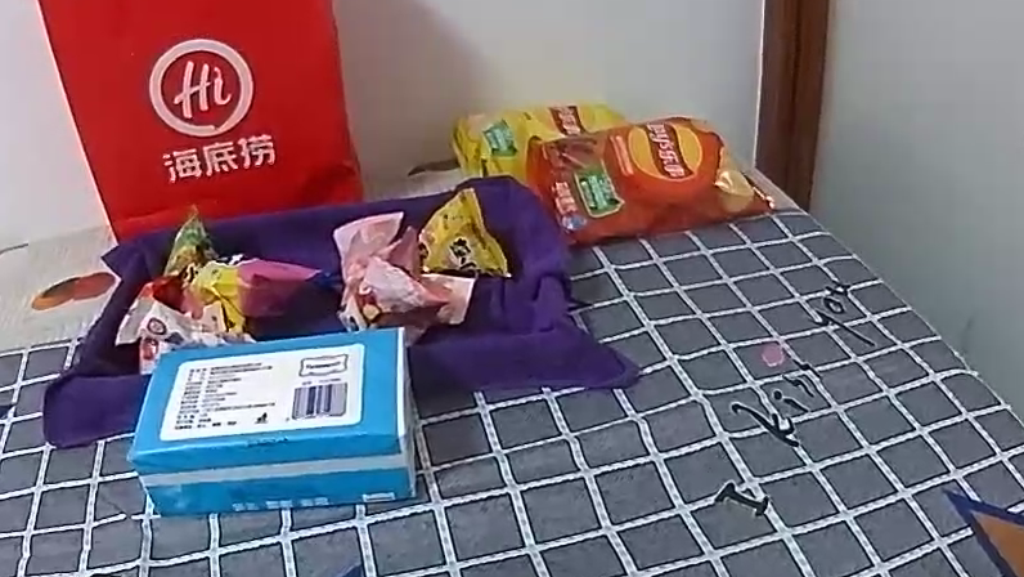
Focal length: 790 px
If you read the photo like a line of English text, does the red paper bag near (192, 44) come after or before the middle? before
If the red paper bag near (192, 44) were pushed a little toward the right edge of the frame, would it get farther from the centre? no
